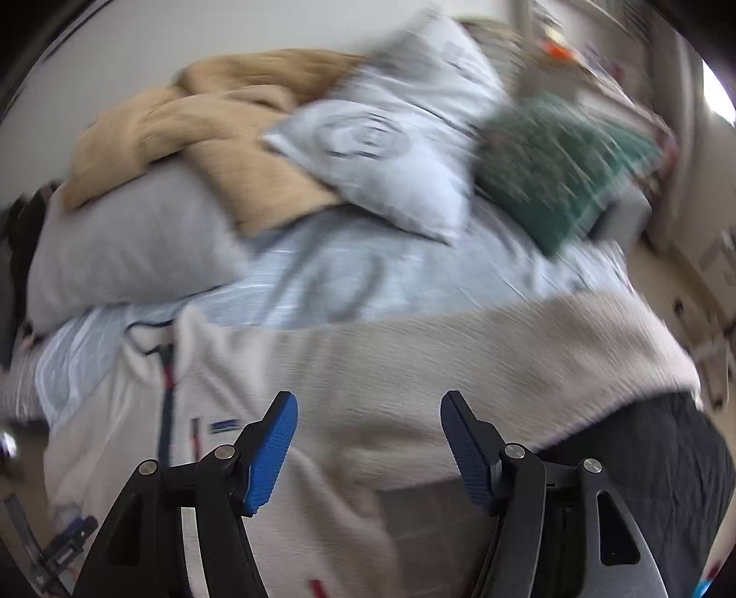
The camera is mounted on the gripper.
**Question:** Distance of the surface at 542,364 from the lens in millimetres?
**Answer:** 226

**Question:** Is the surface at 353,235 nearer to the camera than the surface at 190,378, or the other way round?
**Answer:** surface at 190,378

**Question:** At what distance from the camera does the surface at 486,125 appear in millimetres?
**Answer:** 521

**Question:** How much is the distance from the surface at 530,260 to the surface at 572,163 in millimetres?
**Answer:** 200

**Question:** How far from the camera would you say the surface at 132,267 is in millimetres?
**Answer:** 370

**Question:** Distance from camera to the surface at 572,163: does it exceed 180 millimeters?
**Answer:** Yes.

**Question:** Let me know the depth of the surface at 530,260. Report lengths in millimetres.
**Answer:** 396

